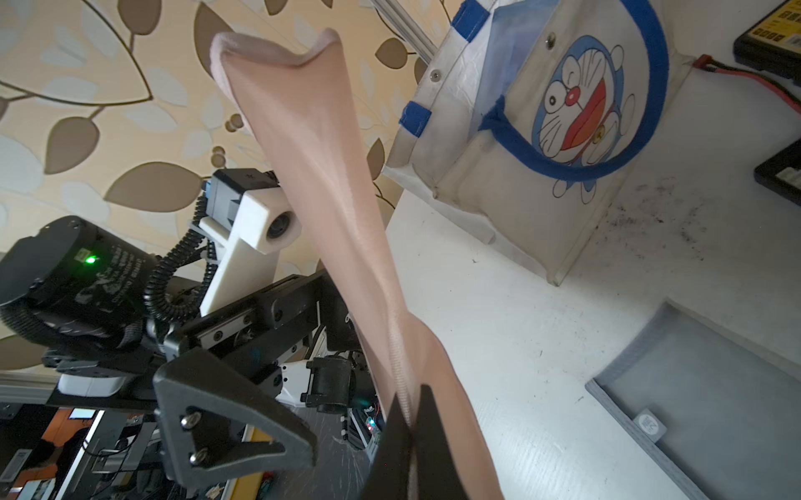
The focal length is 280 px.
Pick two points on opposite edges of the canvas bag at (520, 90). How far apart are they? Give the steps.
True size ≈ 27.0 cm
Opposite edges: (442, 43), (635, 158)
Size in pixels = √((635 − 442)² + (158 − 43)²) = 225 px
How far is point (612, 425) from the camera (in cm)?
28.8
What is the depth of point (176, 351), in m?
0.158
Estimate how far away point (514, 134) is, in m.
0.252
